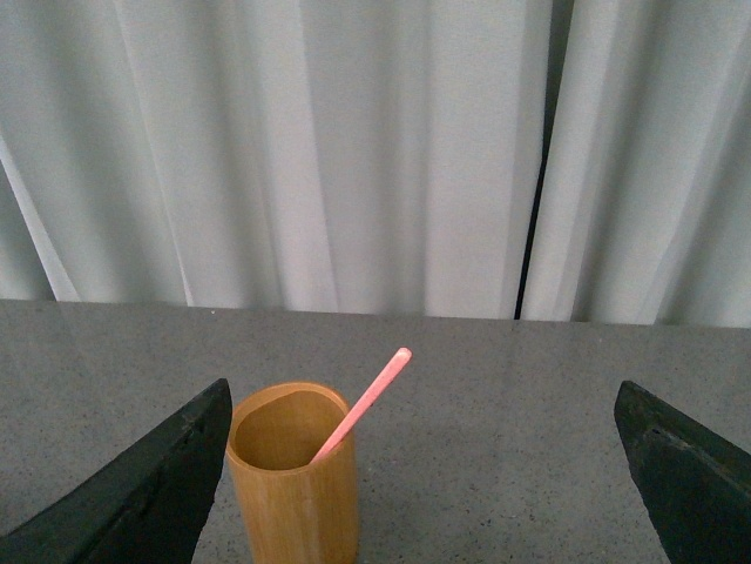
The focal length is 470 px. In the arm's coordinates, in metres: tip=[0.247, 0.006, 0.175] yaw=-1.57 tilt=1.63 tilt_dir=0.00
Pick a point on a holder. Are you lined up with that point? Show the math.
Holder: pixel (295, 482)
Where the gripper would land, going straight down: below the image
Gap right in the image ≈ -0.059 m
Gap up in the image ≈ 0.108 m
Image right, in the arm's axes = (cos(yaw), sin(yaw)) = (cos(-1.57), sin(-1.57)) = (0.001, -1.000)
Image up, in the arm's axes = (-sin(yaw), cos(yaw)) = (1.000, 0.001)
Move = gap right * image right + gap up * image up = -0.059 * (0.001, -1.000) + 0.108 * (1.000, 0.001) = (0.108, 0.059) m
New position = tip + move = (0.247, 0.006) + (0.108, 0.059) = (0.355, 0.065) m
Distance to move = sqrt(0.108^2 + 0.059^2) = 0.123 m
Lined up (within 0.02 m)? 0.123 >= 0.02, so no
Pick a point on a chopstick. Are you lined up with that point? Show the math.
Chopstick: pixel (366, 403)
Where the gripper would land, going straight down: below the image
Gap right in the image ≈ -0.017 m
Gap up in the image ≈ 0.120 m
Image right, in the arm's axes = (cos(yaw), sin(yaw)) = (cos(-1.57), sin(-1.57)) = (0.001, -1.000)
Image up, in the arm's axes = (-sin(yaw), cos(yaw)) = (1.000, 0.001)
Move = gap right * image right + gap up * image up = -0.017 * (0.001, -1.000) + 0.120 * (1.000, 0.001) = (0.120, 0.017) m
New position = tip + move = (0.247, 0.006) + (0.120, 0.017) = (0.367, 0.023) m
Distance to move = sqrt(0.120^2 + 0.017^2) = 0.121 m
Lined up (within 0.02 m)? 0.121 >= 0.02, so no
